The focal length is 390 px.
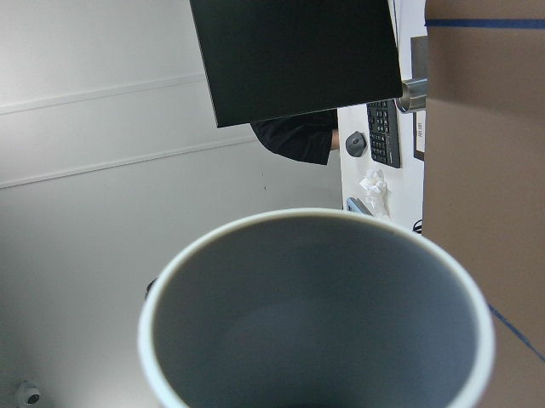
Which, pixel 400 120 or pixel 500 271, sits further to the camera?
pixel 400 120

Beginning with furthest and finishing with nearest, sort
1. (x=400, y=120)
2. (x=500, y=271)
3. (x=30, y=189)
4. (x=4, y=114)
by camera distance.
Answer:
1. (x=30, y=189)
2. (x=4, y=114)
3. (x=400, y=120)
4. (x=500, y=271)

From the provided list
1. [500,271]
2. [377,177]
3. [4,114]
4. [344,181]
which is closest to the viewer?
[500,271]

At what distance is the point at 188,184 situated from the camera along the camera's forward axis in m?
2.61

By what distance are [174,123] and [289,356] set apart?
2462mm

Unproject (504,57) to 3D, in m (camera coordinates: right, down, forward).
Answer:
(0.279, -0.176, 0.474)

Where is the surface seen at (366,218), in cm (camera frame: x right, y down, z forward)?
(3.0, 0.5, 12.6)

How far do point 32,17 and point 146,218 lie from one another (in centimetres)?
130.3

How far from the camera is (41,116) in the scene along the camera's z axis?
229.9 cm

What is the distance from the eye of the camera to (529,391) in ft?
1.84

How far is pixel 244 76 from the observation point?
601 mm

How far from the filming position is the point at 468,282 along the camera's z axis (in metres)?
0.10

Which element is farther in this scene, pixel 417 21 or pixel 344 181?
pixel 344 181

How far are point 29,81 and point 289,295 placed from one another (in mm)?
2612

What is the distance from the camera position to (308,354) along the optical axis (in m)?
0.15

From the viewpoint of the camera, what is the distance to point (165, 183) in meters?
2.58

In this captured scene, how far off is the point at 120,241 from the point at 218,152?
892 mm

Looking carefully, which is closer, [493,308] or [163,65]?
[493,308]

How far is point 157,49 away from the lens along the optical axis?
2314 millimetres

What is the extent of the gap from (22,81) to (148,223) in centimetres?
109.5

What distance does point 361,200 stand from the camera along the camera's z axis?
51.22 inches

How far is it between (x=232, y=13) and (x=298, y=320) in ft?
1.84

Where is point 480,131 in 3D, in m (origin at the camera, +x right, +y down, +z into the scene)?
(0.286, -0.099, 0.543)
